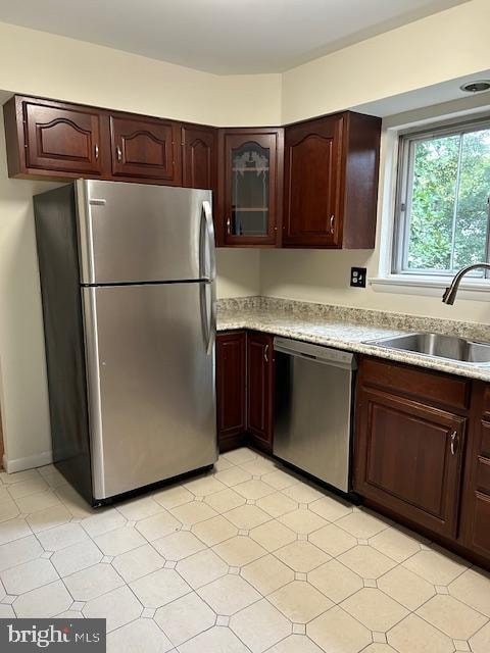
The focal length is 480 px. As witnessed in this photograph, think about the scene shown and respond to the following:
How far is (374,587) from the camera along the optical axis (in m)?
1.89

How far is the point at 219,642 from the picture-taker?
1.62 metres

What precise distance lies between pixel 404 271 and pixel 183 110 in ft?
5.30

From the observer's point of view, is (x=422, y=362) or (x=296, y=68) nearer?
(x=422, y=362)

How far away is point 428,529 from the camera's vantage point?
216 cm

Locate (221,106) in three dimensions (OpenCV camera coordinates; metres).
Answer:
(-0.15, -1.36, 2.96)

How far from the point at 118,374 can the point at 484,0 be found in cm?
227

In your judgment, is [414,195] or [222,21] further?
[414,195]

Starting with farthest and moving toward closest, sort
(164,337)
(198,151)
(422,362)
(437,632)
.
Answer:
(198,151) > (164,337) > (422,362) > (437,632)

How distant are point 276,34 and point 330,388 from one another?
5.87 feet

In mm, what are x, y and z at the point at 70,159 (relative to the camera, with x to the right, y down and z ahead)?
(-906, -869, 2500)

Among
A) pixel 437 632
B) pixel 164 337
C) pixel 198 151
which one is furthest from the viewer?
pixel 198 151

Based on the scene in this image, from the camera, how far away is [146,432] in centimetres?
250

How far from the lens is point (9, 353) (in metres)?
2.75

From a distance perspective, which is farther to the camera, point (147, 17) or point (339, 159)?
point (339, 159)

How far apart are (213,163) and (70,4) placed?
1.14 meters

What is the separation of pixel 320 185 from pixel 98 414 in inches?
68.4

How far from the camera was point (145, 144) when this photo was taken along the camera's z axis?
271 cm

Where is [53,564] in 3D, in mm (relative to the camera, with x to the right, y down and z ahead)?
(-802, 999, 2014)

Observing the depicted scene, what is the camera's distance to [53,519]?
2352 millimetres

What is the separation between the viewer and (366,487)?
2367mm

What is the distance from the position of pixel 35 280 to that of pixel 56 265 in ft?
1.24

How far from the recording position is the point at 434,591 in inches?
73.6
